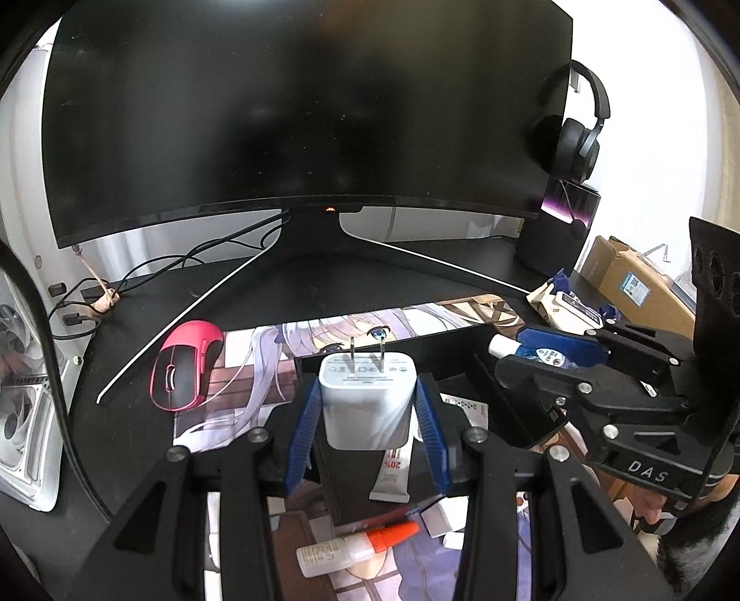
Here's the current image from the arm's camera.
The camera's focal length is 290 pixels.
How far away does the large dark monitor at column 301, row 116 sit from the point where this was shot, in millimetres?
~192 millimetres
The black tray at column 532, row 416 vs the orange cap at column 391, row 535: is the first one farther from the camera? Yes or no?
yes
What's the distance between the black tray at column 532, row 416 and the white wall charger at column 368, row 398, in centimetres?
~16.6 centimetres
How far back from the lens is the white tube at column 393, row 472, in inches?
~7.3 inches
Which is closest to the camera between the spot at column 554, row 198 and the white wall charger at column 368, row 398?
the white wall charger at column 368, row 398
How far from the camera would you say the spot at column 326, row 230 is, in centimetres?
~43.0 centimetres
